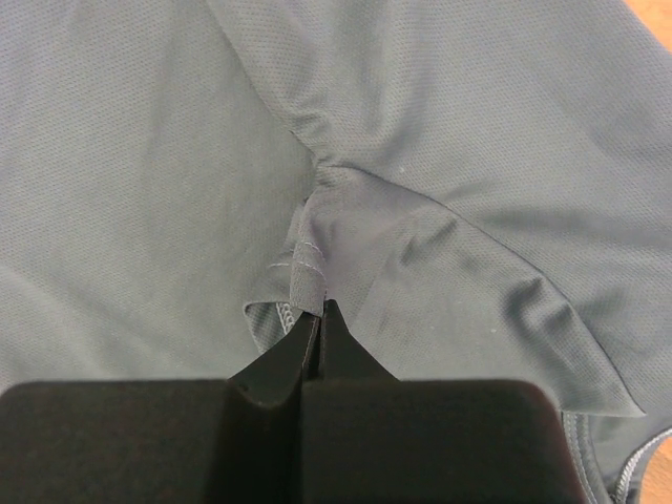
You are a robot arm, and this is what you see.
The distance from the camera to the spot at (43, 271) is 16.8 centimetres.
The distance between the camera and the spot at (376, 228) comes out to 17.0 centimetres.
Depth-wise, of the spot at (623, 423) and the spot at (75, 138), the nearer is the spot at (75, 138).
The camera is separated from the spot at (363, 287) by 17.8 centimetres.
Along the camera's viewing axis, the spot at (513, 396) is 3.3 centimetres out.
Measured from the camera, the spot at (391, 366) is 19.2 centimetres away.
